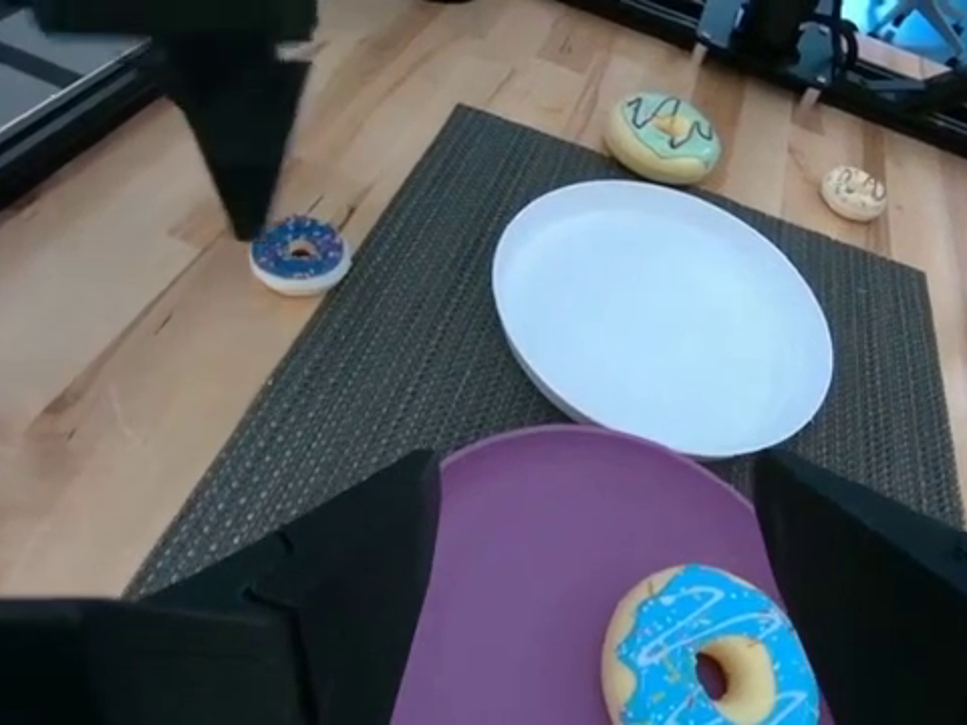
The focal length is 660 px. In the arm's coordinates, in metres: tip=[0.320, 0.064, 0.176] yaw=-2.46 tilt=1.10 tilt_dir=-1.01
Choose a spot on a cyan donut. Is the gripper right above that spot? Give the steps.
Cyan donut: pixel (712, 645)
Going straight down, the gripper lands: below the image
Offset right in the image ≈ 0.085 m
Offset up in the image ≈ 0.027 m
Image right, in the arm's axes = (cos(yaw), sin(yaw)) = (cos(-2.46), sin(-2.46)) = (-0.777, -0.630)
Image up, in the arm's axes = (-sin(yaw), cos(yaw)) = (0.630, -0.777)
Move = offset right × image right + offset up × image up = 0.085 × (-0.777, -0.630) + 0.027 × (0.630, -0.777) = (-0.049, -0.075) m
Target = tip + move = (0.320, 0.064) + (-0.049, -0.075) = (0.271, -0.011) m
Distance to move = √((-0.049)² + (-0.075)²) = 0.090 m
Lined up (within 0.02 m)? 0.090 ≥ 0.02, so no
